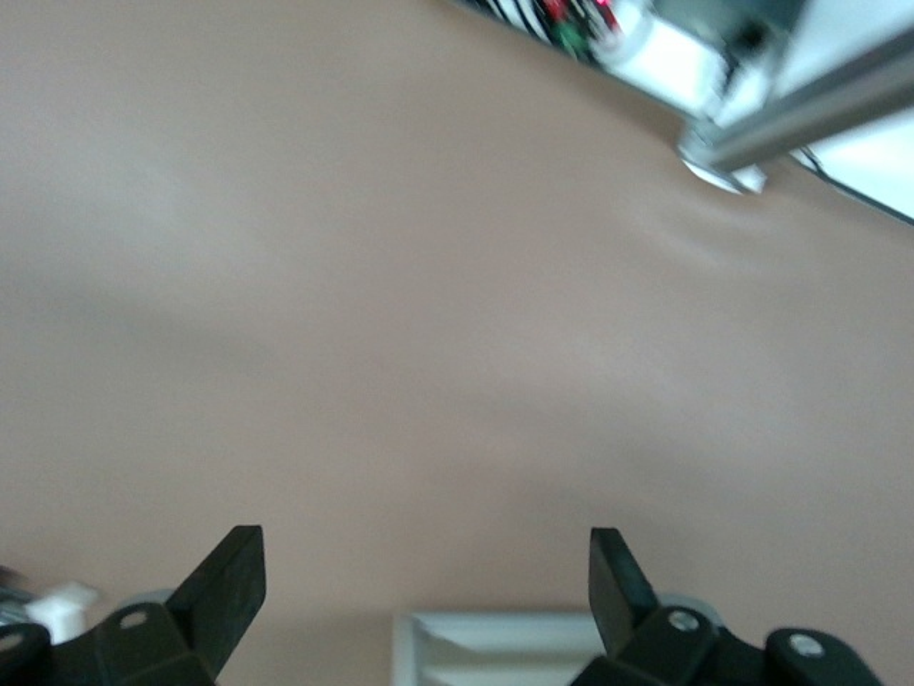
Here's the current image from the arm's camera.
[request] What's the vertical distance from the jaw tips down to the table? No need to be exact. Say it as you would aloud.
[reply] Thirteen inches
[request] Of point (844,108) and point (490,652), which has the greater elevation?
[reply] Point (844,108)
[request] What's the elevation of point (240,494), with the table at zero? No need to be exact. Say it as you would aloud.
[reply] Zero inches
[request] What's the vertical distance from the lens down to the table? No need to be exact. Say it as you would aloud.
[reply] Nineteen inches
